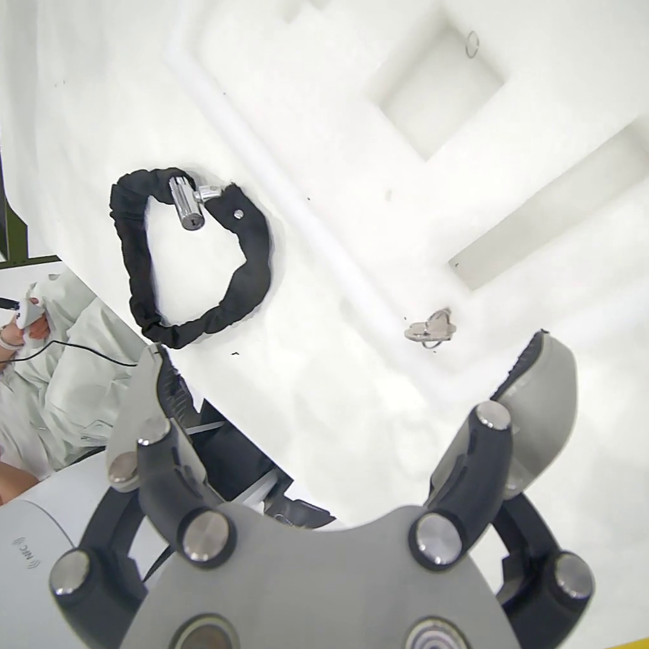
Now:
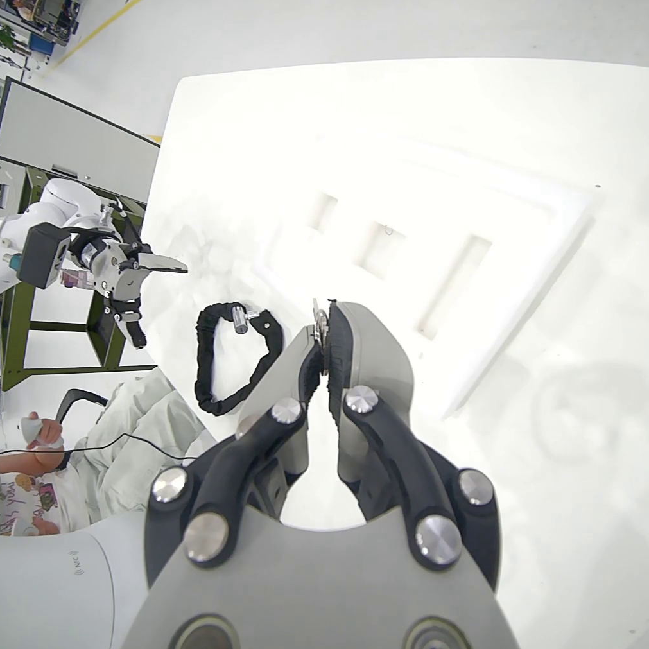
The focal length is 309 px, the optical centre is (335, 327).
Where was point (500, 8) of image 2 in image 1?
out of view
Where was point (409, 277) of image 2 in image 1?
[590, 135]
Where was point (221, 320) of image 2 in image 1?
[153, 202]
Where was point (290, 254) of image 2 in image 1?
[285, 62]
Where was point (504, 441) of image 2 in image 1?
[647, 427]
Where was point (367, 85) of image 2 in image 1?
out of view
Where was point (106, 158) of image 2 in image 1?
out of view
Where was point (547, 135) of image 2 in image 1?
out of view
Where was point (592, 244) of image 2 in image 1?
out of view
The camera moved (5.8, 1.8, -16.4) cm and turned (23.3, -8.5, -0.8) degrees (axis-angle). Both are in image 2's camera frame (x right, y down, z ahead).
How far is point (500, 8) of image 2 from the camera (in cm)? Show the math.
Same point in image 1: out of view, so can't triangulate
Depth by eye ≈ 81.1 cm
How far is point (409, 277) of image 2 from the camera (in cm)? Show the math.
Same point in image 1: (590, 135)
Lens distortion: too large to triangulate
Depth by eye ≈ 28.8 cm
